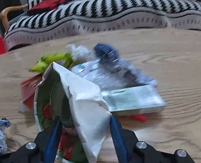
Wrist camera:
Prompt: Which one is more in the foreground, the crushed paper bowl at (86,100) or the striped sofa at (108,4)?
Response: The crushed paper bowl, I think.

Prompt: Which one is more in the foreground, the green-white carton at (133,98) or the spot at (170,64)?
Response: The green-white carton at (133,98), I think.

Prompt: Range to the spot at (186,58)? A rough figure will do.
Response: Somewhere near 29 cm.

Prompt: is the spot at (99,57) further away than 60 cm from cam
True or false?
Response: false

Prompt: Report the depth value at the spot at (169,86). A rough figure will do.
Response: 23 cm, roughly.

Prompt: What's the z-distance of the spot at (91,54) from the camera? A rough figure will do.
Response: Somewhere near 29 cm.

